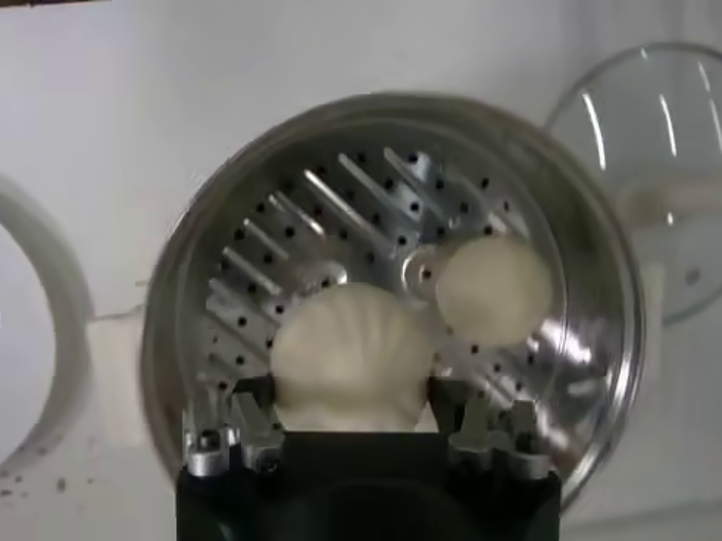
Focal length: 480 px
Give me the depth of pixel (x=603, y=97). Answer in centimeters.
47.5 cm from the camera.
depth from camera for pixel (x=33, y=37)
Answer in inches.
15.2 in or so.
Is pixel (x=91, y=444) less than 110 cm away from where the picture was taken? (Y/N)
Y
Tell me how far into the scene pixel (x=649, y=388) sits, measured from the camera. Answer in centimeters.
Somewhere near 54.6 cm.
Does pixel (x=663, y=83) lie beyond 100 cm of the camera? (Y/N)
N
